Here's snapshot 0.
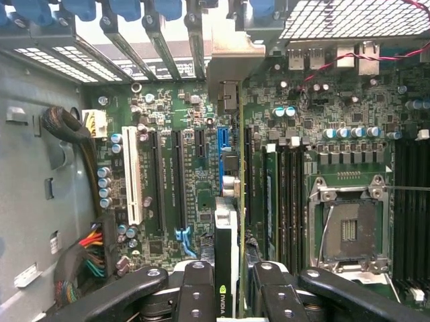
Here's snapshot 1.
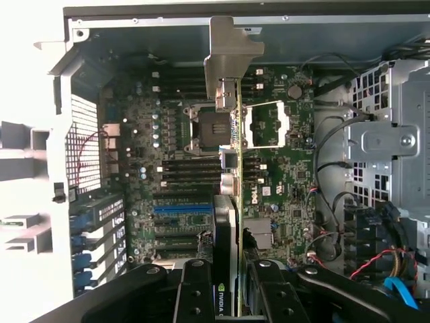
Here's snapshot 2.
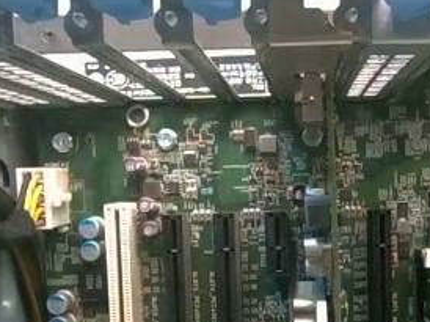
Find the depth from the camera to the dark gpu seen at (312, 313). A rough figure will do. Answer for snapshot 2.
0.19 m

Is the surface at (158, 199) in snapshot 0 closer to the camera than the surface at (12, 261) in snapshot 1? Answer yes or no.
yes

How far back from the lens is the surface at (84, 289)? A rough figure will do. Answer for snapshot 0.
0.20 m

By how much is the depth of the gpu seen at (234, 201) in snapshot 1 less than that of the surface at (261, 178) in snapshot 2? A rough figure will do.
0.10 m

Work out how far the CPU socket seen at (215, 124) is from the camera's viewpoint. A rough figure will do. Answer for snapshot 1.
0.39 m

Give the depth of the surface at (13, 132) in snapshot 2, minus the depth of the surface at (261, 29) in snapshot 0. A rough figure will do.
0.13 m

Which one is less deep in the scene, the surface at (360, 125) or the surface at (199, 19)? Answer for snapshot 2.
the surface at (199, 19)

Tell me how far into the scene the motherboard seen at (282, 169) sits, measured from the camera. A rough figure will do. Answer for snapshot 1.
0.40 m

